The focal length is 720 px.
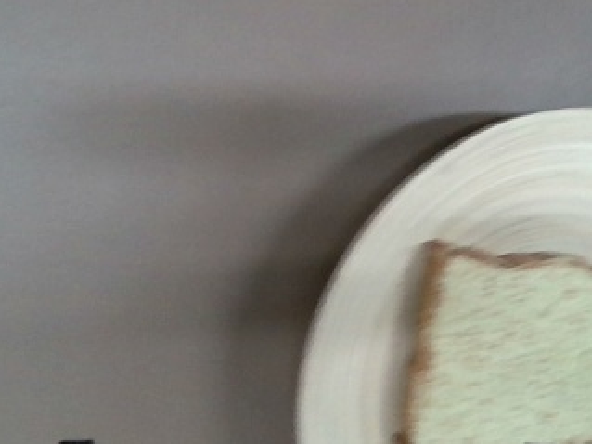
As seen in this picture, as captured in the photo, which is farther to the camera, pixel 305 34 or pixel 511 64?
pixel 511 64

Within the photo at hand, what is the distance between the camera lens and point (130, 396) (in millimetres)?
361

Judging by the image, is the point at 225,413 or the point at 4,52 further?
the point at 225,413

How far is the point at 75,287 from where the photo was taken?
34.8 centimetres

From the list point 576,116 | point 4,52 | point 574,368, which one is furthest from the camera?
point 574,368

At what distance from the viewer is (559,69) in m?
0.395

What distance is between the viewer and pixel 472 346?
1.201ft

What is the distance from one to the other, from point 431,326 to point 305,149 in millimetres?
109

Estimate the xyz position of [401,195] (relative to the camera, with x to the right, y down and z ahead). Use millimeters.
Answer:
(51, -12, 341)

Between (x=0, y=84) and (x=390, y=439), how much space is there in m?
0.256

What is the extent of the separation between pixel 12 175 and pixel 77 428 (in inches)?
4.90

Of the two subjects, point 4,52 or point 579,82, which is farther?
point 579,82

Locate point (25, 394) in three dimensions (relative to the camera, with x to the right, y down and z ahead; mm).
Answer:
(-127, 81, 349)

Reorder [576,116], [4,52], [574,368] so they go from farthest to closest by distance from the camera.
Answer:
[574,368] > [576,116] > [4,52]

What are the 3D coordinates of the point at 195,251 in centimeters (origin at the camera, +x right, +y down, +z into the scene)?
(-4.9, 1.5, 36.0)

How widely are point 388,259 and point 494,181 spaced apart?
69mm

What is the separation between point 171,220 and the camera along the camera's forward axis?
35.5 centimetres

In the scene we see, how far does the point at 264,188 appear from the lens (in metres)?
0.364

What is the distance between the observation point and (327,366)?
352 millimetres

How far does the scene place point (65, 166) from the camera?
1.116ft

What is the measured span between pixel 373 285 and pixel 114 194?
0.431 feet

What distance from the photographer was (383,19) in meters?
0.367

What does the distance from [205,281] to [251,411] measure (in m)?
0.074
